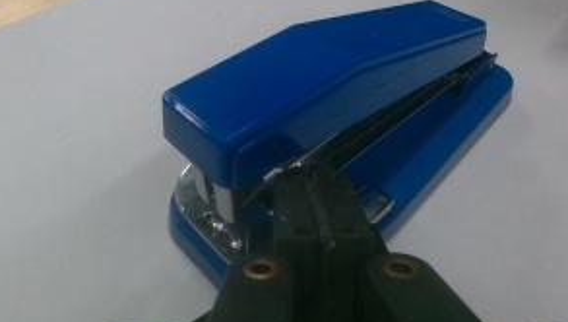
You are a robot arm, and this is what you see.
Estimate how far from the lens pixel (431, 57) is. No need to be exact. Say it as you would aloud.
twelve centimetres
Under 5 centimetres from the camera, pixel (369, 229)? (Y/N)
N
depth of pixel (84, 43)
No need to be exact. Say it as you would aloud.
twenty centimetres
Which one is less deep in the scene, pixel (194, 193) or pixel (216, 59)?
pixel (194, 193)
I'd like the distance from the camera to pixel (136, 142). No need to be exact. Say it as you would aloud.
sixteen centimetres
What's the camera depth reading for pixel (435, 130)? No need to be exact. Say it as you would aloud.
fourteen centimetres
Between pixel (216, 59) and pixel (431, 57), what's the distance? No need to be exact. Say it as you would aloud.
ten centimetres
